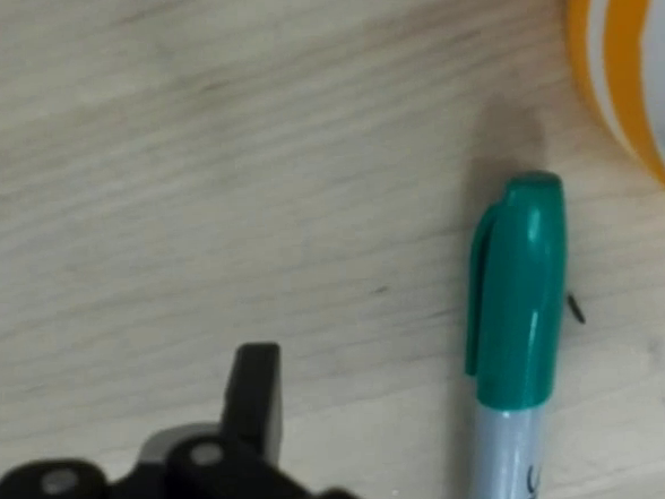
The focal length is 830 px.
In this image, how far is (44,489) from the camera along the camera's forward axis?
103 mm

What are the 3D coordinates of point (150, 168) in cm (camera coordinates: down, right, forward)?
(-1.8, -4.1, 18.9)

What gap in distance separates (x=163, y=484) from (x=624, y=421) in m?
0.133

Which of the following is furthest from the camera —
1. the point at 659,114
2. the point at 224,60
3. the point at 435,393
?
the point at 435,393

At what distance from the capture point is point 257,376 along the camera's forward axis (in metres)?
0.138

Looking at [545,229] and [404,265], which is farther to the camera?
[404,265]

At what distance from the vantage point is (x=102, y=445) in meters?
0.212

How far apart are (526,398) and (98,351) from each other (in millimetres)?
103

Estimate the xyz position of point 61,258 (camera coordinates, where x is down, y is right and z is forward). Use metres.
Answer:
(0.002, -0.063, 0.196)

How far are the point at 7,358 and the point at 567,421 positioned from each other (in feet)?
0.458

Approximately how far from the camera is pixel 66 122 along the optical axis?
0.186m

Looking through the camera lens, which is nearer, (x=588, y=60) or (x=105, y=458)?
(x=588, y=60)

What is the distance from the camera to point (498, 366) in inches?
7.13

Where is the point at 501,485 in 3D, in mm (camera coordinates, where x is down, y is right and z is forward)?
(55, 39, 189)

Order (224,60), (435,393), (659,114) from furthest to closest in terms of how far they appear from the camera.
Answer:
(435,393), (224,60), (659,114)

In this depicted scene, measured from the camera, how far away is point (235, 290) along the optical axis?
0.646ft

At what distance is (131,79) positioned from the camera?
0.600ft

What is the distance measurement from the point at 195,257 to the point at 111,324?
1.08 inches

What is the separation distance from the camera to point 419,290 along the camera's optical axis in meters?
0.195

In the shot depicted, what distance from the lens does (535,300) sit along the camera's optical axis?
176 millimetres

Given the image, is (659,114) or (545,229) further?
(545,229)

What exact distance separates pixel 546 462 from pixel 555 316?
4.8cm
